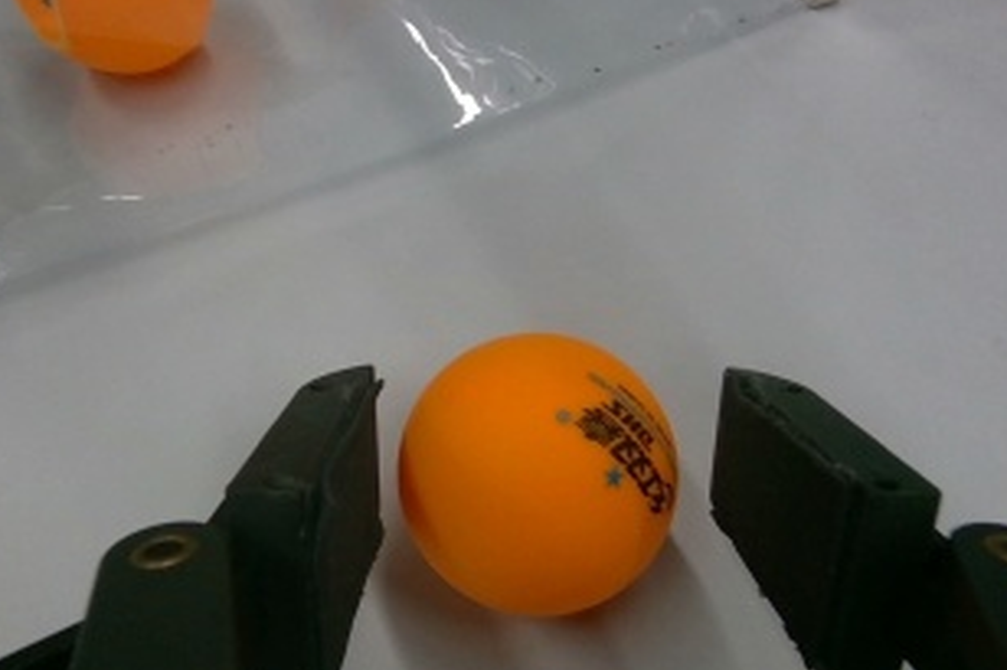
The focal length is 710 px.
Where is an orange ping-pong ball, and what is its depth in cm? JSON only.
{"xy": [541, 475], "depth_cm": 8.3}
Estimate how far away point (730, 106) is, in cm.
16.5
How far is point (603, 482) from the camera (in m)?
0.084
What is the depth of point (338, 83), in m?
0.162
